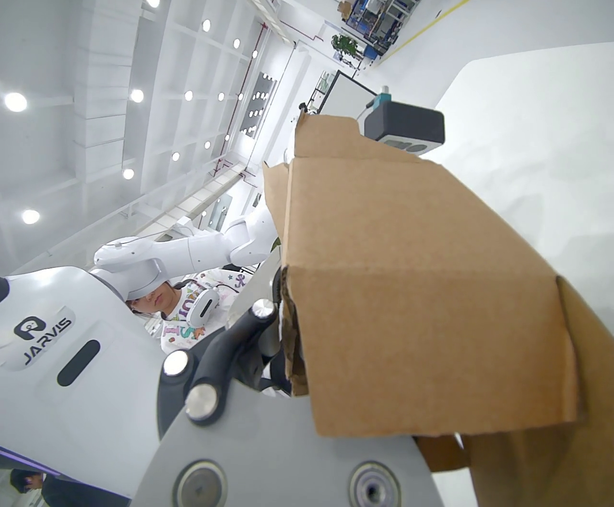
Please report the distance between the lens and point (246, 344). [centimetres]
7.4
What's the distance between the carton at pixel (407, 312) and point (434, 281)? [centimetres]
1.2
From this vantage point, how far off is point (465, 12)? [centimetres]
167.6
